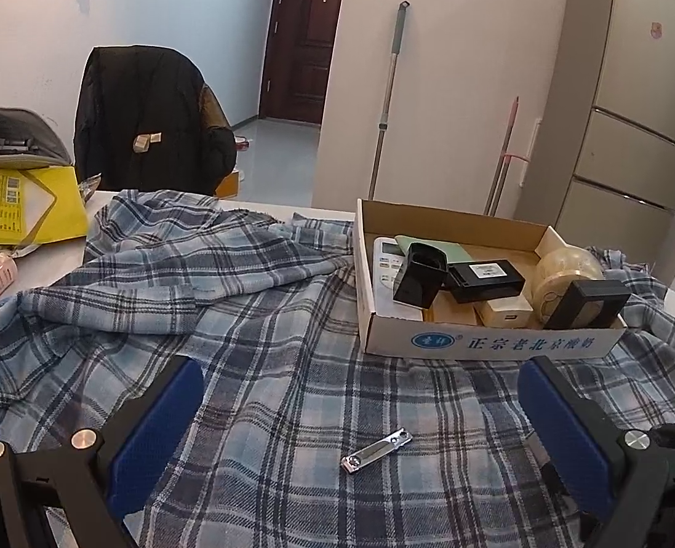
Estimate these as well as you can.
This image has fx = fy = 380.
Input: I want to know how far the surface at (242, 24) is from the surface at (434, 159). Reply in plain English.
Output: The distance from the surface at (242, 24) to the surface at (434, 159) is 2.70 m.
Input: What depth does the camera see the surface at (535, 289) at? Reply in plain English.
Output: From the lens, the surface at (535, 289) is about 0.31 m away.
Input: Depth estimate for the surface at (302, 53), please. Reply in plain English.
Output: The distance from the camera to the surface at (302, 53) is 3.67 m.
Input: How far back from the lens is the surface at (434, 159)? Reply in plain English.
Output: Relative to the camera, the surface at (434, 159) sits at a depth of 1.55 m.
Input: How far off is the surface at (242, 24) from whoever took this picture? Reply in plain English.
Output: The depth at the surface at (242, 24) is 2.95 m.
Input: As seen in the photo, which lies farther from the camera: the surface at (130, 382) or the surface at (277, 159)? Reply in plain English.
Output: Of the two, the surface at (130, 382) and the surface at (277, 159), the farther is the surface at (277, 159).
